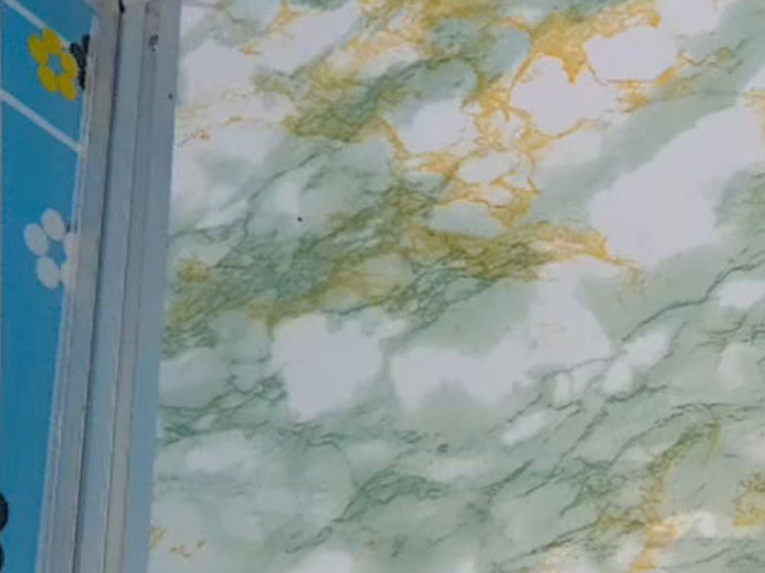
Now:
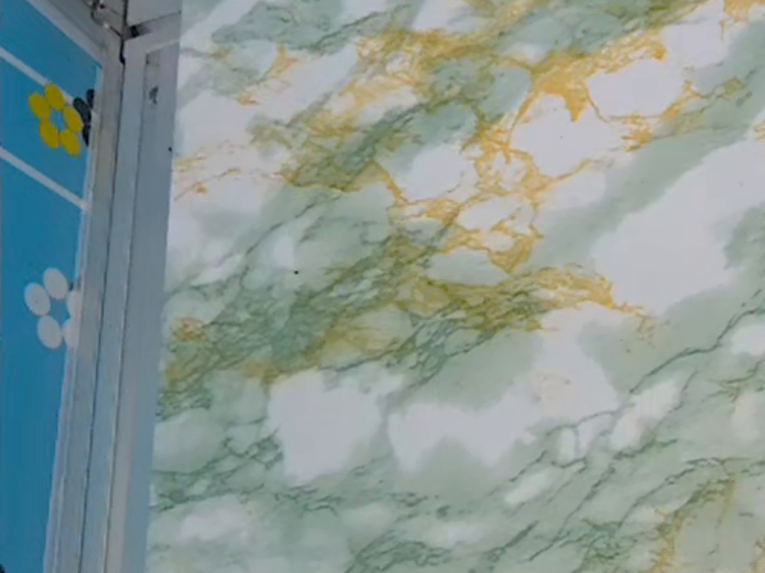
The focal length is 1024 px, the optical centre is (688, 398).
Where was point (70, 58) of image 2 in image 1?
[67, 4]
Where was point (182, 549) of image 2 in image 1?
[188, 480]
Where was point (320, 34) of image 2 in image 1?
out of view
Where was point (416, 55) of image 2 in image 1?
[418, 13]
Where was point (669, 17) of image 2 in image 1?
out of view
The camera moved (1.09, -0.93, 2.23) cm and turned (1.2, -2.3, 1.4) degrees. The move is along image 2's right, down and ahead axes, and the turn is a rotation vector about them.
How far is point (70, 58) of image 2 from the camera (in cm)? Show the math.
Same point in image 1: (67, 4)
Lens distortion: small, but non-square pixels can throw off triangulation
Depth by eye ~ 48.7 cm
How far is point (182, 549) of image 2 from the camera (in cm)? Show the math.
Same point in image 1: (188, 480)
Lens distortion: small, but non-square pixels can throw off triangulation
Depth by eye ~ 36.4 cm
